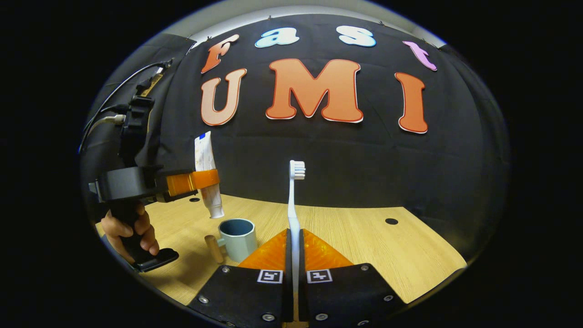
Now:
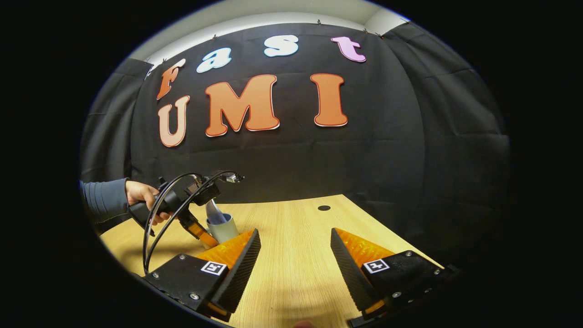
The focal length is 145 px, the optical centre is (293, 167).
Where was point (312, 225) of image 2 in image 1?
[386, 240]
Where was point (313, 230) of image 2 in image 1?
[389, 246]
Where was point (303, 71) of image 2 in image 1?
[386, 66]
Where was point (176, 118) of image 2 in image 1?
[226, 93]
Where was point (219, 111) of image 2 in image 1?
[287, 90]
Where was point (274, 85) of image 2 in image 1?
[357, 74]
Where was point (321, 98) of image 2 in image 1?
[406, 99]
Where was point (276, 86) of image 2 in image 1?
[360, 75]
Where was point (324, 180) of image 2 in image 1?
[393, 190]
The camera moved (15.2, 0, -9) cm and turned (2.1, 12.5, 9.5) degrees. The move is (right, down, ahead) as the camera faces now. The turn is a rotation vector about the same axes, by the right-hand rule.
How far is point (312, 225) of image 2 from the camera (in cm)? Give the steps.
In image 1: (386, 240)
Lens distortion: too large to triangulate
Depth ≈ 39.9 cm
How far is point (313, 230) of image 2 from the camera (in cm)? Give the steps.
In image 1: (389, 246)
Lens distortion: too large to triangulate
Depth ≈ 37.0 cm
